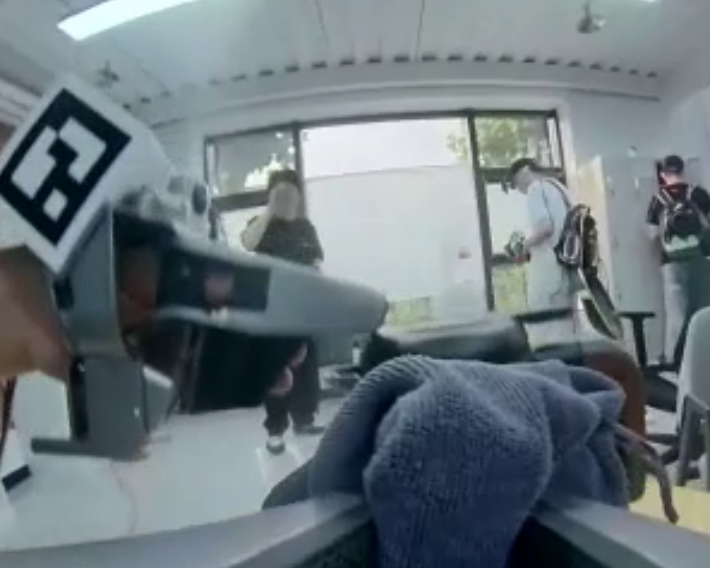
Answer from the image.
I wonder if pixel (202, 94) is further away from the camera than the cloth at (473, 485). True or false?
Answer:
True.
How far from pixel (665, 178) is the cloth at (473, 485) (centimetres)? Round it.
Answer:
373 centimetres.
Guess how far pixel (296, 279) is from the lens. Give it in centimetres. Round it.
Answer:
17 centimetres.
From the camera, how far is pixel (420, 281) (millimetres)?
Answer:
3624 millimetres.
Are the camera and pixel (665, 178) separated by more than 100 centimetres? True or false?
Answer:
True.
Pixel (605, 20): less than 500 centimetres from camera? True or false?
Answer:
True.
